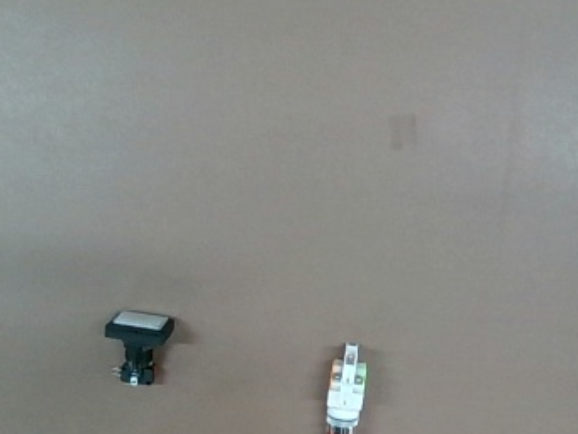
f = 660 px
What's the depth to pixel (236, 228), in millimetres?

Approximately 586 mm.

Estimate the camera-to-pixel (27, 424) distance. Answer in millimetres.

Approximately 616 mm.

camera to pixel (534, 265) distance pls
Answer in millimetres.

Approximately 561 mm.

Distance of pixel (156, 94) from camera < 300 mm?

No.

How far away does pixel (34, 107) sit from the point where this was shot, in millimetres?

Approximately 597 mm.

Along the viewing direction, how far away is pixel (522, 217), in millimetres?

Approximately 560 mm.

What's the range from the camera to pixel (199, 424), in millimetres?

Approximately 600 mm.

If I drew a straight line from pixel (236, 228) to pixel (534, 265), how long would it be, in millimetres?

Approximately 266 mm.

